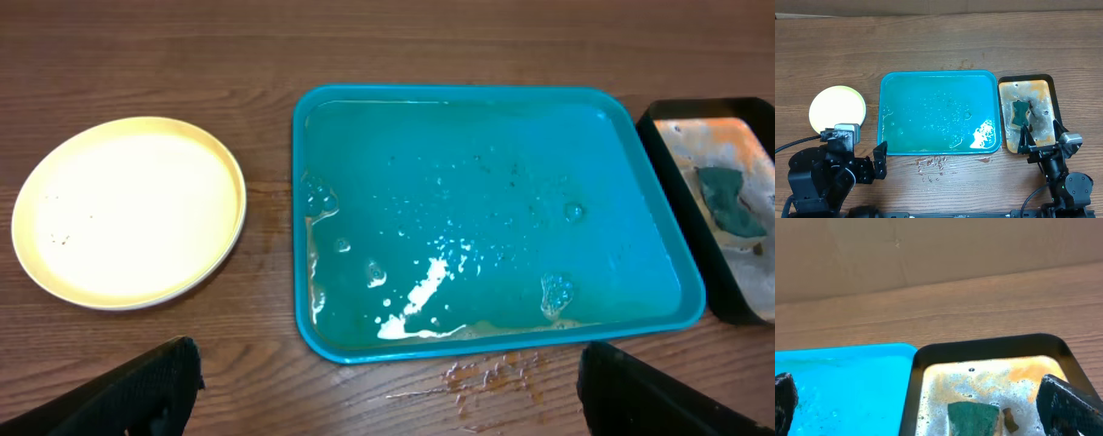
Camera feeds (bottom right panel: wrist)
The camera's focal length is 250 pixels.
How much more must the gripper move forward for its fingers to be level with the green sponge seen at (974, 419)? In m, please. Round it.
0.10 m

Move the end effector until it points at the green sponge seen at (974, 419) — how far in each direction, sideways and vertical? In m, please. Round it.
Right by 0.06 m, then down by 0.14 m

